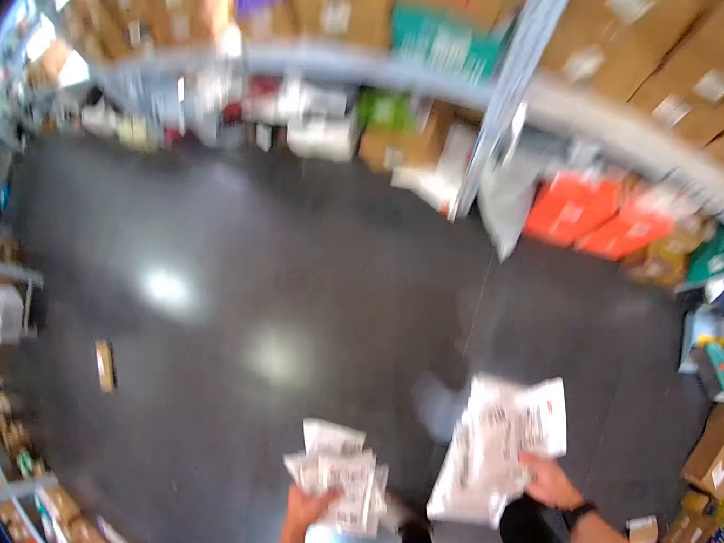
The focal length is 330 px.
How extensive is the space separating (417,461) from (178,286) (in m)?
1.24

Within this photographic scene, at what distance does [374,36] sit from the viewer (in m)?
0.48

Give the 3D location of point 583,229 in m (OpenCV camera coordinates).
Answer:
(0.666, -0.135, 0.846)

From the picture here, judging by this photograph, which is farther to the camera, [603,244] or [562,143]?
[603,244]

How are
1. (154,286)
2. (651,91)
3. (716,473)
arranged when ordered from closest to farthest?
(651,91), (716,473), (154,286)

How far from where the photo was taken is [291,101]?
36.89 inches

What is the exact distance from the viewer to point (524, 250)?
3.313ft

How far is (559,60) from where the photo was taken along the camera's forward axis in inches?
16.51

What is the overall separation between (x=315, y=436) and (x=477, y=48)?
0.74 metres

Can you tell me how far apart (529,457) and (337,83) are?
0.99m

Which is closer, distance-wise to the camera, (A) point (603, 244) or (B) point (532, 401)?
(B) point (532, 401)

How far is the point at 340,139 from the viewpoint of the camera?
1079mm

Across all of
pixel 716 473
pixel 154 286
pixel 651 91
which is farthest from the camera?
pixel 154 286

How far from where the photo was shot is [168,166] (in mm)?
1388

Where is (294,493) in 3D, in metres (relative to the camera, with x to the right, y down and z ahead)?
(-0.146, 0.388, 0.493)

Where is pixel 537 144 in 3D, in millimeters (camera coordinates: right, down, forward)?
(369, -285, 616)

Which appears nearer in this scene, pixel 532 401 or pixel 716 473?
pixel 532 401

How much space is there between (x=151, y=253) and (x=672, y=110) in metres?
2.04

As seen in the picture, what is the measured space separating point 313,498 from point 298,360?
0.63 meters

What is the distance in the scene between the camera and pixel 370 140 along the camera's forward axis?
106.8cm

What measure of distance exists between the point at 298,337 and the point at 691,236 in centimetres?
135.9

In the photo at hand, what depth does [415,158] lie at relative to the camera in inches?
40.35

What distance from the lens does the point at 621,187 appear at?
2.093 ft
